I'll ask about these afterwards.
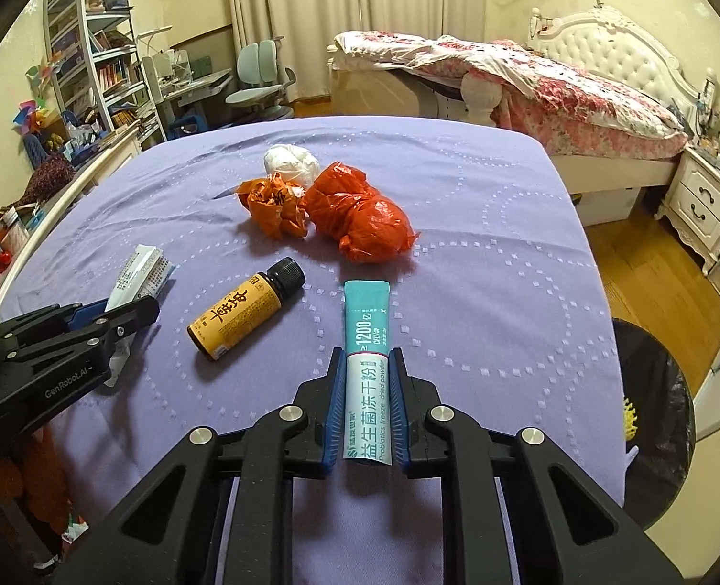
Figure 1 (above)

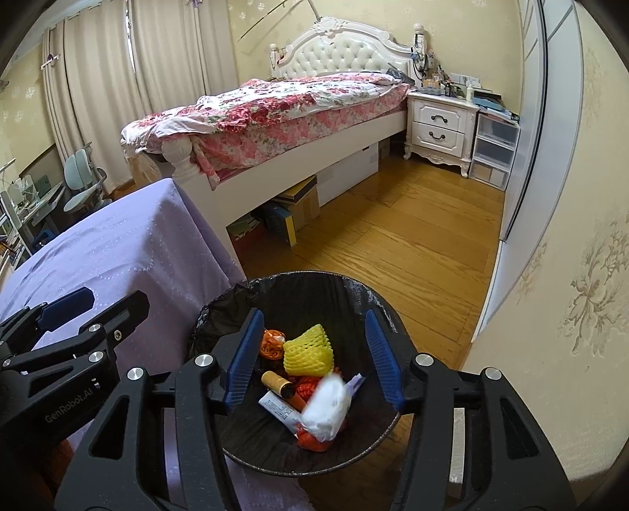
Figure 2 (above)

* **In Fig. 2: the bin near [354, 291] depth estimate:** 31.7 cm.
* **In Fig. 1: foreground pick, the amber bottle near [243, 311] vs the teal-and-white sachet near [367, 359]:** The teal-and-white sachet.
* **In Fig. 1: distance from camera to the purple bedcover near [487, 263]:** 17.0 cm.
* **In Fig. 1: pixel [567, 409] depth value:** 10.6 cm.
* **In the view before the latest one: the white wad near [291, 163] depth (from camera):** 21.1 cm.
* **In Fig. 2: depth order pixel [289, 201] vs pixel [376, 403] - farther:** Pixel [289, 201].
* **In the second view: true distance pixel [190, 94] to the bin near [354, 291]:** 322.3 cm.
